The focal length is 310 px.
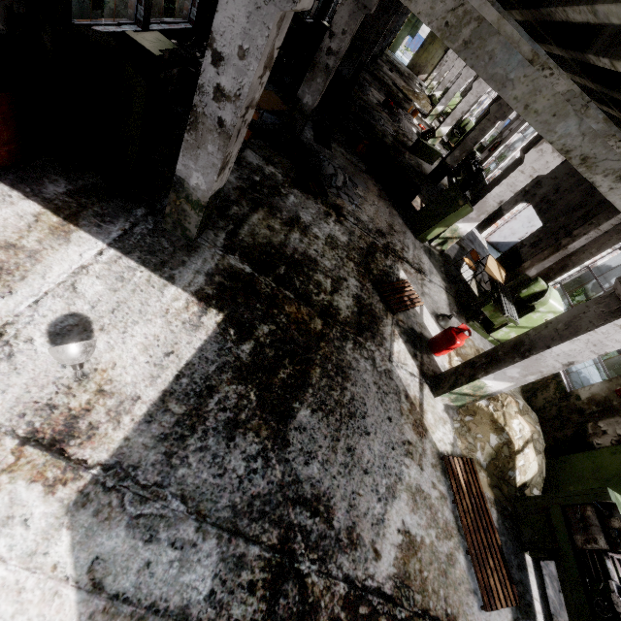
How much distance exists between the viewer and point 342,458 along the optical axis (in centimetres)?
450

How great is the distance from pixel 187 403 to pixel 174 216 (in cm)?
289

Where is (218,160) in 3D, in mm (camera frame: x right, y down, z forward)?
(-1205, -1971, 4082)

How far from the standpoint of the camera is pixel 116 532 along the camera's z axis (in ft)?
9.46

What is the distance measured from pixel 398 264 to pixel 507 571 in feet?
21.6

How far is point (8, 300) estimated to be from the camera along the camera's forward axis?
342 centimetres

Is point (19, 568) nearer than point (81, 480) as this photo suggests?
Yes

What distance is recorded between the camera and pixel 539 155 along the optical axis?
8094 mm

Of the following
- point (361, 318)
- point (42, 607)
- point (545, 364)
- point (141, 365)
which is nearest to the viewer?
point (42, 607)

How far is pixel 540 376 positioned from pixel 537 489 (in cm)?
285

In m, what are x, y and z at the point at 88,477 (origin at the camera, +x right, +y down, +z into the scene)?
(-2.13, 1.61, 2.99)

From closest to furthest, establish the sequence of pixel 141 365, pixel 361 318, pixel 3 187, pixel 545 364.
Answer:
1. pixel 141 365
2. pixel 3 187
3. pixel 545 364
4. pixel 361 318

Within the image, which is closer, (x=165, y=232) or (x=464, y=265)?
(x=165, y=232)

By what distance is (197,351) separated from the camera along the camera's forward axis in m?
4.23

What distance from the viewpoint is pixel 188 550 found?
3.08 meters

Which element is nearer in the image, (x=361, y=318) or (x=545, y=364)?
(x=545, y=364)

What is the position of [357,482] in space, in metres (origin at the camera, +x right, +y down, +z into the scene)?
(0.67, 2.45, 4.42)

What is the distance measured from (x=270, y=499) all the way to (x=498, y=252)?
50.0ft

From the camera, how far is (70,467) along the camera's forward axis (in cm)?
296

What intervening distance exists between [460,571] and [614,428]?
14.2 feet

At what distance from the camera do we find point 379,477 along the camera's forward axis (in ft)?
15.3

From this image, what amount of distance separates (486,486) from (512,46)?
21.2 feet

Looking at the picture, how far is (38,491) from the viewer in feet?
9.07
